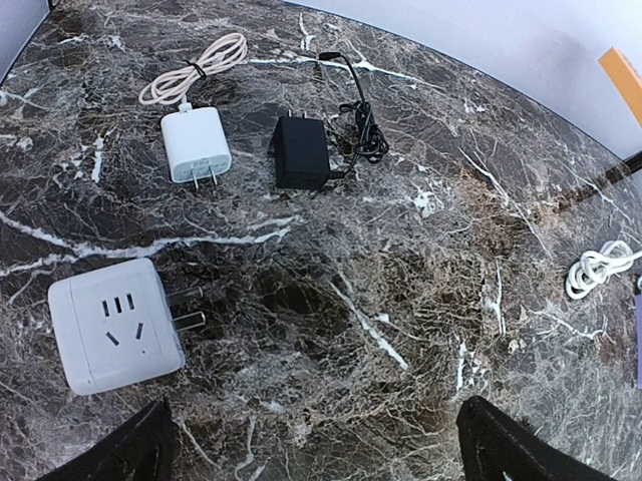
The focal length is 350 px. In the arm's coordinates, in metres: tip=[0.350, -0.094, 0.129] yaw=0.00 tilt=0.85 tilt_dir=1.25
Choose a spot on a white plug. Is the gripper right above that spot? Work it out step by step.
White plug: at (114, 330)
Going straight down, the gripper lands at: (255, 396)
Error right in the image ≈ -0.076 m
Error up in the image ≈ 0.030 m
Image right, in the arm's axes = (cos(yaw), sin(yaw)) = (cos(0.00), sin(0.00)) = (1.000, 0.000)
Image up, in the arm's axes = (-sin(yaw), cos(yaw)) = (0.000, 1.000)
Move = error right · image right + error up · image up = -0.076 · (1.000, 0.000) + 0.030 · (0.000, 1.000) = (-0.076, 0.030) m
Target = tip + move = (0.350, -0.094) + (-0.076, 0.030) = (0.274, -0.064) m
Length of the move = √((-0.076)² + 0.030²) = 0.082 m
Lined up (within 0.02 m)? 0.082 ≥ 0.02, so no
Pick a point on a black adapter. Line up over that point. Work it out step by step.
Black adapter: at (299, 135)
Going straight down, the gripper lands at: (255, 396)
Error right in the image ≈ 0.019 m
Error up in the image ≈ 0.174 m
Image right, in the arm's axes = (cos(yaw), sin(yaw)) = (cos(0.00), sin(0.00)) = (1.000, 0.000)
Image up, in the arm's axes = (-sin(yaw), cos(yaw)) = (0.000, 1.000)
Move = error right · image right + error up · image up = 0.019 · (1.000, 0.000) + 0.174 · (0.000, 1.000) = (0.019, 0.174) m
Target = tip + move = (0.350, -0.094) + (0.019, 0.174) = (0.369, 0.080) m
Length of the move = √(0.019² + 0.174²) = 0.175 m
Already lined up (within 0.02 m)? 0.175 ≥ 0.02, so no
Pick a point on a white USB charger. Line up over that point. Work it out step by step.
White USB charger: at (197, 149)
Going straight down, the gripper lands at: (255, 396)
Error right in the image ≈ -0.050 m
Error up in the image ≈ 0.149 m
Image right, in the arm's axes = (cos(yaw), sin(yaw)) = (cos(0.00), sin(0.00)) = (1.000, 0.000)
Image up, in the arm's axes = (-sin(yaw), cos(yaw)) = (0.000, 1.000)
Move = error right · image right + error up · image up = -0.050 · (1.000, 0.000) + 0.149 · (0.000, 1.000) = (-0.050, 0.149) m
Target = tip + move = (0.350, -0.094) + (-0.050, 0.149) = (0.300, 0.055) m
Length of the move = √((-0.050)² + 0.149²) = 0.157 m
Already lined up (within 0.02 m)? 0.157 ≥ 0.02, so no
